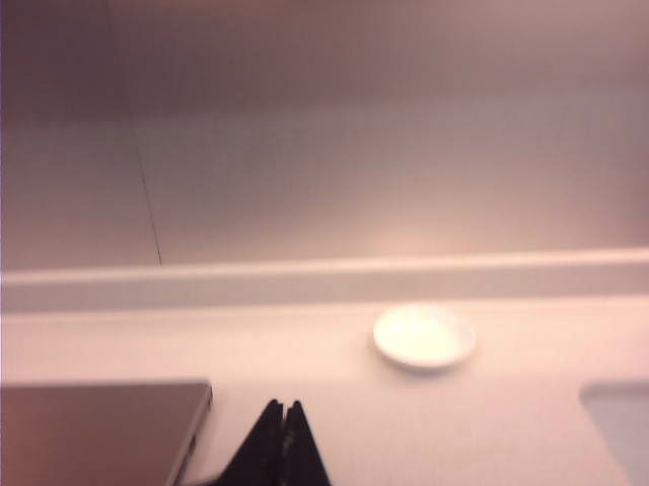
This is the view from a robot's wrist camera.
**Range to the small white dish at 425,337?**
Estimated at 49.1 centimetres.

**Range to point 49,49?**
Estimated at 48.8 centimetres.

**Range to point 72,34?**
Estimated at 48.2 centimetres.

